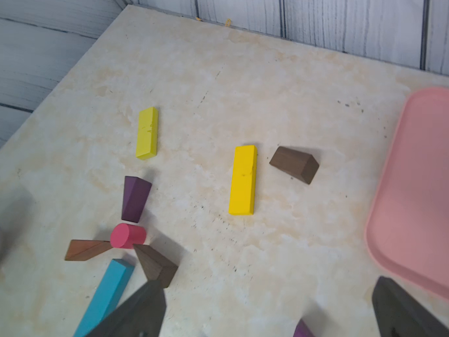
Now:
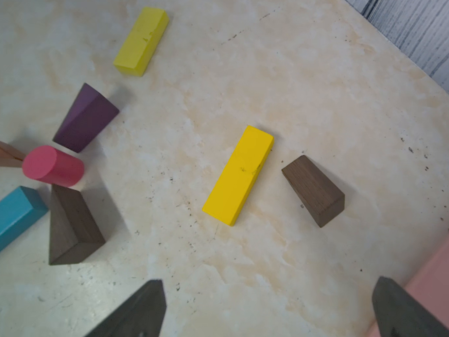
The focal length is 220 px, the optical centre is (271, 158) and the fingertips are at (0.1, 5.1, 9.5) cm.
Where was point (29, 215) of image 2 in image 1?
[125, 273]
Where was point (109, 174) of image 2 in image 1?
[162, 225]
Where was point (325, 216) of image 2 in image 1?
[308, 175]
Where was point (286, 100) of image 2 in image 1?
[254, 118]
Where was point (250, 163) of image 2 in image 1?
[246, 169]
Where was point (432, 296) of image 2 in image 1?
[397, 187]
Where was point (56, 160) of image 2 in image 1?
[129, 230]
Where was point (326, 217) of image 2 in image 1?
[309, 176]
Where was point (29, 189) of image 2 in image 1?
[118, 259]
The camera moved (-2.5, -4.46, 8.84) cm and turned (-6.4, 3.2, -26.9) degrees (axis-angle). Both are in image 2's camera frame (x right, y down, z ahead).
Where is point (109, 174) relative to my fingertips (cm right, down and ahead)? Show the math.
In image 1: (162, 225)
Lens distortion: small, but non-square pixels can throw off triangulation
Depth by eye: about 22.9 cm
Right of the camera: about -16.9 cm
Down from the camera: about 1.5 cm
From the fingertips = (right, down, depth) - fingertips = (-16.9, 1.5, 22.9) - (0.1, 5.1, 9.5) = (-17.0, -3.6, 13.4) cm
Between the fingers? no
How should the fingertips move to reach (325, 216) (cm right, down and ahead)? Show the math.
In image 1: (308, 175)
Lens distortion: small
With the camera's turn undone = (308, 175) rotated by (6.4, -3.2, 26.9) degrees = (290, 163)
Shift in y = 163 - 216 = -53 px
Pixels from centre = 163 - 158 = 5 px
Depth = (focal length * move down - pixels from centre * move ahead) / shift = (220 * (-4.46) - 5 * 8.84) / (-53) = (-981.2 - 44.2) / (-53) = -1025.4 / (-53) = 19.3 cm
Right of the camera: about 4.8 cm
Down from the camera: about 4.8 cm
From the fingertips = (right, down, depth) - fingertips = (4.8, 4.8, 19.3) - (0.1, 5.1, 9.5) = (4.7, -0.3, 9.8) cm
Between the fingers? no
